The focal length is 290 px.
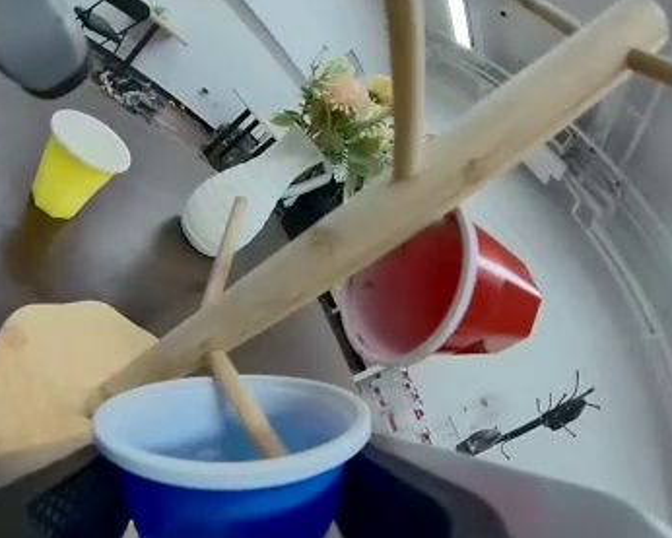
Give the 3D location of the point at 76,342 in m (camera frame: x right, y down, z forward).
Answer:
(-0.160, 0.047, 0.133)

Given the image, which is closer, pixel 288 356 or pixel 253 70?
pixel 288 356

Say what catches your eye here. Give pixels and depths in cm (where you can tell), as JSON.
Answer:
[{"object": "mug tree", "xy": [434, 164], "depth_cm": 8.4}, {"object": "blue cup", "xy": [222, 505]}]

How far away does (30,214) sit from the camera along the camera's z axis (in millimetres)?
150

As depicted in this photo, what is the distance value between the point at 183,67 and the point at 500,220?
3826mm

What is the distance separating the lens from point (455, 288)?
0.094 meters

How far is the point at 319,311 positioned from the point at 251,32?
353.6 cm

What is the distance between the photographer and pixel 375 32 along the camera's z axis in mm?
3374

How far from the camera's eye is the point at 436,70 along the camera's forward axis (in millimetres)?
3855

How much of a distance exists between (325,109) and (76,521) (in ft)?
1.151

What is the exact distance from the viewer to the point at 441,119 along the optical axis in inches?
146.22

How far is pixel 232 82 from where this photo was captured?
3.112 m

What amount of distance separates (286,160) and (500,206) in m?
3.485

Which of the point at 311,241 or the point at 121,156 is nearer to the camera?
the point at 311,241

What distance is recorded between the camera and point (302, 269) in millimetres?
93

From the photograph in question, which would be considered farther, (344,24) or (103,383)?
(344,24)

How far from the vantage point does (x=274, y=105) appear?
3.671 metres

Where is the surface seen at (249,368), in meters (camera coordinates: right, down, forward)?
(-0.096, 0.116, 0.318)
